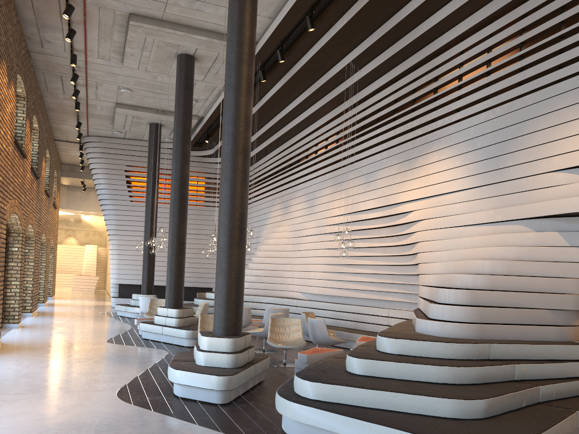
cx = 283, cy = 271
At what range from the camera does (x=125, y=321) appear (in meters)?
13.9

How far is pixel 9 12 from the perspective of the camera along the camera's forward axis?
27.8ft

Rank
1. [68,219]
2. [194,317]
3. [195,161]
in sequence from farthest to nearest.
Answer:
[68,219]
[195,161]
[194,317]

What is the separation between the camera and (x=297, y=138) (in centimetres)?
1375

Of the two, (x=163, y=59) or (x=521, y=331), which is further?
(x=163, y=59)

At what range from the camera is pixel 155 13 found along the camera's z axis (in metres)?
9.04

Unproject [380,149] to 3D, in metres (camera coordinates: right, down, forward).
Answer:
(1.84, -2.32, 9.53)

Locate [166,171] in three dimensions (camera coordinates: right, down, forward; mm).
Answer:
(-4324, -3670, 18395)

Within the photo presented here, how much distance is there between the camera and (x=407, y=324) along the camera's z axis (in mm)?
6822

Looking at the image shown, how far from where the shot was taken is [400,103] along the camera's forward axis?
9067 mm

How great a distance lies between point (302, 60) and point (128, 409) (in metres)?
7.77

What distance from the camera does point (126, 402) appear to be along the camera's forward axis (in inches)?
221

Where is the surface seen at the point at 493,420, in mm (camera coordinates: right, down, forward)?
(1751, 1249, 4152)

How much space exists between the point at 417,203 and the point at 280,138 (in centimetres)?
689

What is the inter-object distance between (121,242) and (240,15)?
1346cm

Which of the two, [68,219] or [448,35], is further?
[68,219]

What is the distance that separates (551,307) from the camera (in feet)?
18.3

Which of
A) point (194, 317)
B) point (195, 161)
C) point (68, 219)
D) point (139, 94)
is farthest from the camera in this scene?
point (68, 219)

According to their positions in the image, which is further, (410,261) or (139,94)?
(139,94)

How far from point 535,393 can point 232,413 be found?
120 inches

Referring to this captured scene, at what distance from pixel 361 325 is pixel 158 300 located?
5.14m

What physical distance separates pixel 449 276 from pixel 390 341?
164cm

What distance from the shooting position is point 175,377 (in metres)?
5.81
